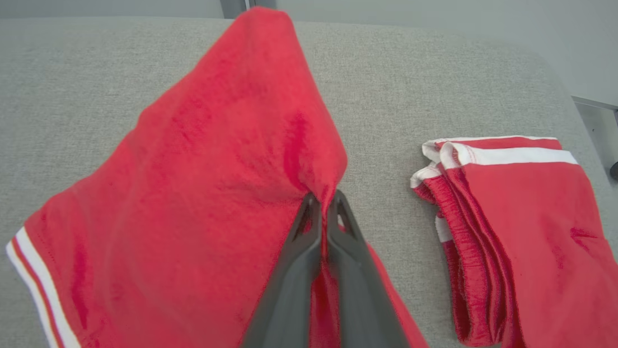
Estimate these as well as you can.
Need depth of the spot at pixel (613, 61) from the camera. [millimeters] Roughly 651 millimeters from the viewpoint.
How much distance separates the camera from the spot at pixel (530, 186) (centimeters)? It's about 18.8 centimeters away.
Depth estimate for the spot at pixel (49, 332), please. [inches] Around 6.2 inches.
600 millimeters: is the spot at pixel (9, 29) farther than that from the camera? no
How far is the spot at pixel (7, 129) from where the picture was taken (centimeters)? It's 21.7 centimeters away.
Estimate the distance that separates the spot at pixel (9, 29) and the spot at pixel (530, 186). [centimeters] Best guess: 49.9 centimeters.
